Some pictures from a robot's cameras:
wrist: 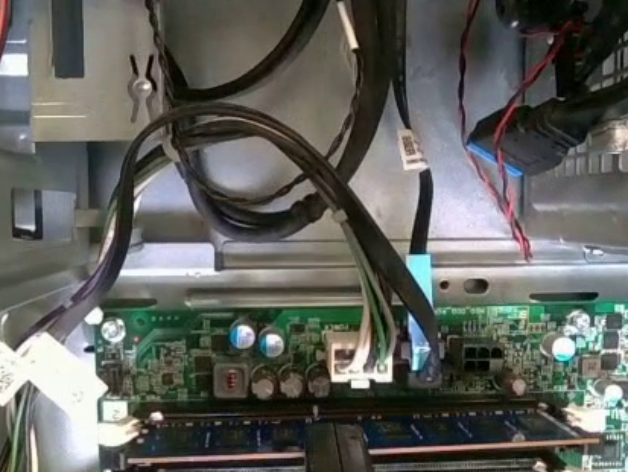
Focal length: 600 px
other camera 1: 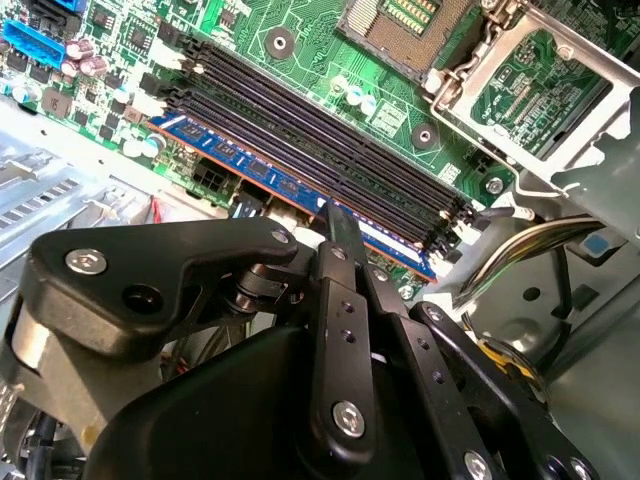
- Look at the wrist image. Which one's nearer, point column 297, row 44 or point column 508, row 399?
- point column 297, row 44
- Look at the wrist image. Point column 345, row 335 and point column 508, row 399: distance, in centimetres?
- 6.1 cm
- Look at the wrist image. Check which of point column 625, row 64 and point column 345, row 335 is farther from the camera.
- point column 345, row 335
